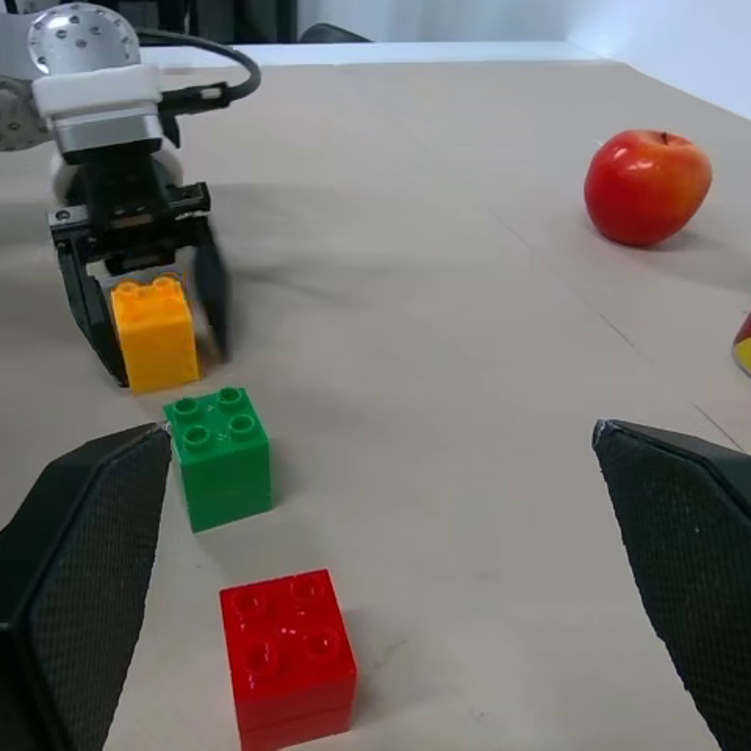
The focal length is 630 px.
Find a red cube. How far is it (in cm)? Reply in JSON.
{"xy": [287, 656], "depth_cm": 16.8}
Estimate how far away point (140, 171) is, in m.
0.294
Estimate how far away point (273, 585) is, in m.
0.183
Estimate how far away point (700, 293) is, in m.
0.389
